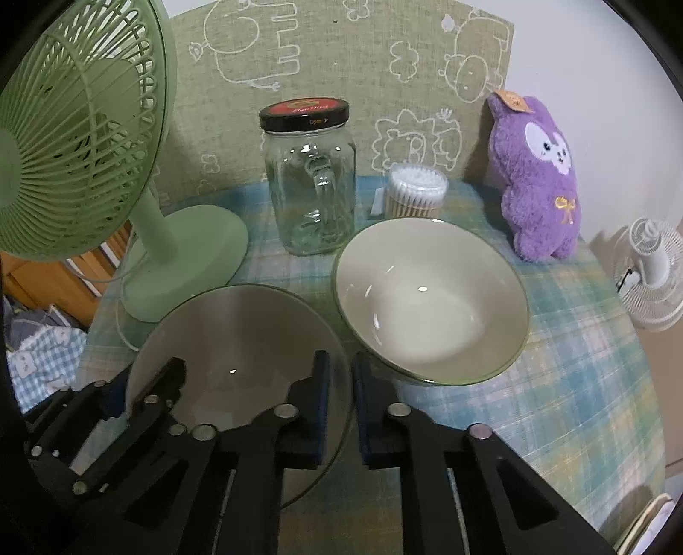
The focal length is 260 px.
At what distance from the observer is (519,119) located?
19.8 cm

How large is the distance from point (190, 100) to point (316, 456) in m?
0.362

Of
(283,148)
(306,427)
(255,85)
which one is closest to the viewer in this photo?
(306,427)

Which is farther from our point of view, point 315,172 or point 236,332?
point 315,172

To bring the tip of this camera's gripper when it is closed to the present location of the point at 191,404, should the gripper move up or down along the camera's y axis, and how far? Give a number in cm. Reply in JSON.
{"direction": "down", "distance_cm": 3.4}

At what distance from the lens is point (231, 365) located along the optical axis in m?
0.152

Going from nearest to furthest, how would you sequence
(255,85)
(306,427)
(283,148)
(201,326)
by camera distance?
(306,427) → (201,326) → (283,148) → (255,85)

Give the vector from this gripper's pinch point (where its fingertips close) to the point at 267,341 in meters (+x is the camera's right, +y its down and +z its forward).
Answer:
(-0.043, -0.008, 0.019)

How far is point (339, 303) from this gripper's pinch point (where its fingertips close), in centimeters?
3.3

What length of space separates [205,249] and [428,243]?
211 millimetres

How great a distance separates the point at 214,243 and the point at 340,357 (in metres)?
0.199

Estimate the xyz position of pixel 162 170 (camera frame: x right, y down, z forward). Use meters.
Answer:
(-0.252, -0.175, 0.283)

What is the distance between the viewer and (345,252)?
162 millimetres

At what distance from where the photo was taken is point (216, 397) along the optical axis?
14.7cm

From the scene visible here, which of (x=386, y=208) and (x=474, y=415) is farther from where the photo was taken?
(x=386, y=208)

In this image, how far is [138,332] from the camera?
20.3cm

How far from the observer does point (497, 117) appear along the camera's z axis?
0.220 m

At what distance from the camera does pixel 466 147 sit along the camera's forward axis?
11.59 inches

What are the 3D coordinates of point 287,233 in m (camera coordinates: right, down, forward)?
(-0.048, -0.055, 0.238)

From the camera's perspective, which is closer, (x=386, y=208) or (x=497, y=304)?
(x=497, y=304)

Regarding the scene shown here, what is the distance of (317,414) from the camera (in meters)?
0.075

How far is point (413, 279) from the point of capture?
0.186 meters

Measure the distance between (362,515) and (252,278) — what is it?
220 millimetres

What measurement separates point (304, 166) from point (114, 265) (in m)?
0.460

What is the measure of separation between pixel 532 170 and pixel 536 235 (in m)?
0.073

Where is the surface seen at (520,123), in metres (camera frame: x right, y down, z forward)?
(0.204, -0.192, 0.198)

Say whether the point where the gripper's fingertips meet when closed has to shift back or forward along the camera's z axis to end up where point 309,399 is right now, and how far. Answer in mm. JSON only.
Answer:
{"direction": "back", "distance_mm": 46}
